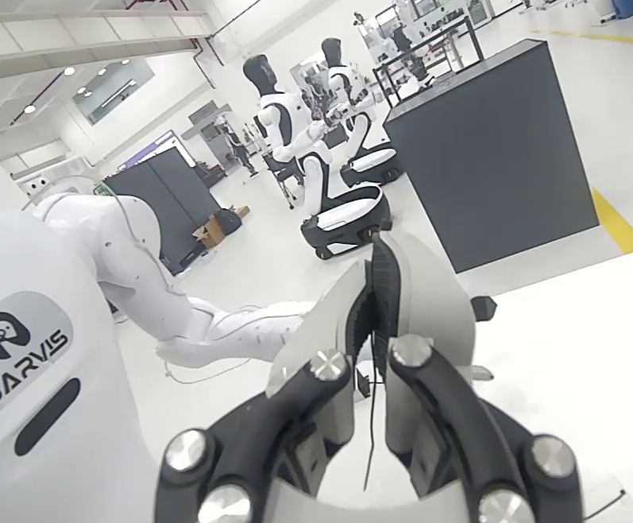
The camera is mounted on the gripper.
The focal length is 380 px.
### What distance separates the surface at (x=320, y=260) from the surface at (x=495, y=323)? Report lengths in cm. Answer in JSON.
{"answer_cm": 242}

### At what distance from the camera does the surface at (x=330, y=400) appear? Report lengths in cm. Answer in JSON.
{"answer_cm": 8}

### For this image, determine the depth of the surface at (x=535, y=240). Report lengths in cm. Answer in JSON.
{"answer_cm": 187}

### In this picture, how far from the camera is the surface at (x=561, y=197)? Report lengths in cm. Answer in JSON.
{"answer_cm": 173}

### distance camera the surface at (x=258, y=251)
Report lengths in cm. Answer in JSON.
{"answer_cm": 398}

